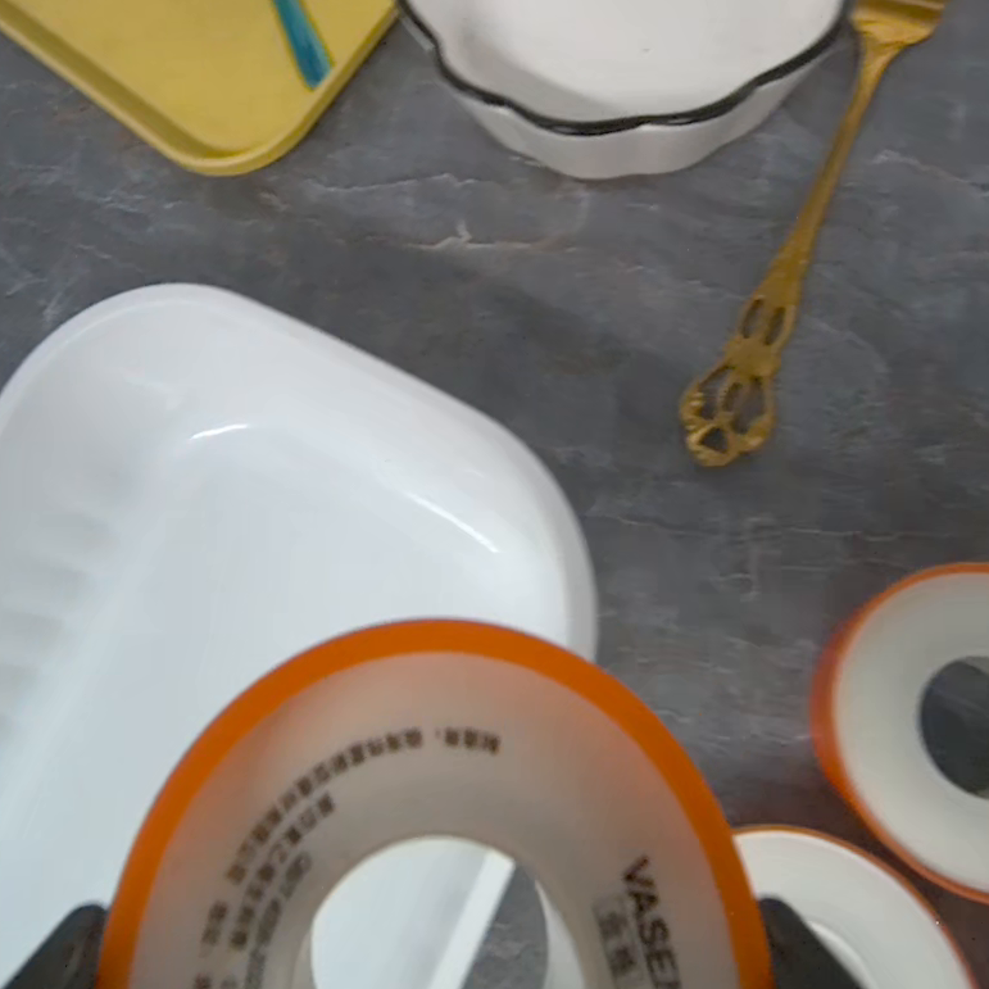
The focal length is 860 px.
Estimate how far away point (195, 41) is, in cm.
32.1
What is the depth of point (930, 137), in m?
0.261
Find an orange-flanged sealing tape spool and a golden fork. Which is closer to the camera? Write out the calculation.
Orange-flanged sealing tape spool: at (431, 729), depth ≈ 8.7 cm
Golden fork: at (730, 403), depth ≈ 25.3 cm
Comparison: 8.7 < 25.3
Closer: orange-flanged sealing tape spool
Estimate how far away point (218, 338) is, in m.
0.227
